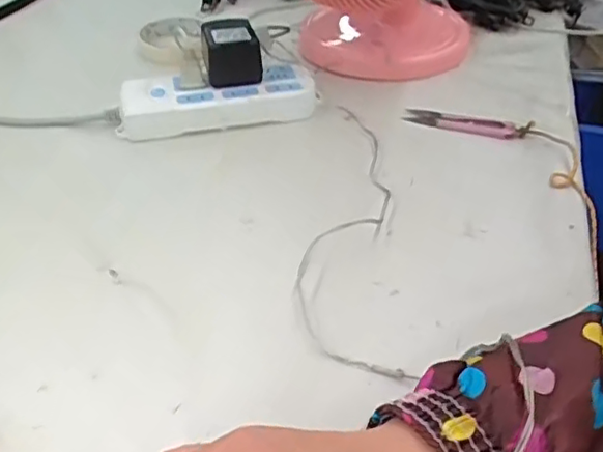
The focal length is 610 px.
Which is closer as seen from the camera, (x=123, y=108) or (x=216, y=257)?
(x=216, y=257)

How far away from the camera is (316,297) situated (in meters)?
0.396

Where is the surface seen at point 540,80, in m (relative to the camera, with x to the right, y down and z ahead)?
(0.242, -0.147, 0.622)

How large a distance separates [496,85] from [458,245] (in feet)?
0.799

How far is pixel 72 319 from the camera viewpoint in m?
0.391

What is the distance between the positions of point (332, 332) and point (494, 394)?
0.458ft

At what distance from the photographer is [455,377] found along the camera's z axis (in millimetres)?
275

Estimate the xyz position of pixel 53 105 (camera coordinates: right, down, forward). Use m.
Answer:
(-0.241, -0.117, 0.597)

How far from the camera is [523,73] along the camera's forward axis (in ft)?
2.068

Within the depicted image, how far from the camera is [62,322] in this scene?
38.9cm

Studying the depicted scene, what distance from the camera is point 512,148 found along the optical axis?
0.554 m

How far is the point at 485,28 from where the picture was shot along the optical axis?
750 millimetres

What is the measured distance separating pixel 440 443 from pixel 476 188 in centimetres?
32.0

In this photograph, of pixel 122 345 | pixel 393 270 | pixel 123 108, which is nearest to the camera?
pixel 122 345

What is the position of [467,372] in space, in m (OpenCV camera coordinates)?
(0.073, 0.064, 0.270)

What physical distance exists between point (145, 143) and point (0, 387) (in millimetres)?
261

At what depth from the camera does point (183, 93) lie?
575 millimetres

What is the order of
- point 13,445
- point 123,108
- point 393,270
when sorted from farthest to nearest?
point 123,108 → point 393,270 → point 13,445

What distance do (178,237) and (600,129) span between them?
3.087 feet

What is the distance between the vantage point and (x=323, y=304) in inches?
15.50

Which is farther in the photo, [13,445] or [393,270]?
[393,270]

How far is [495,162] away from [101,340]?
36.3cm
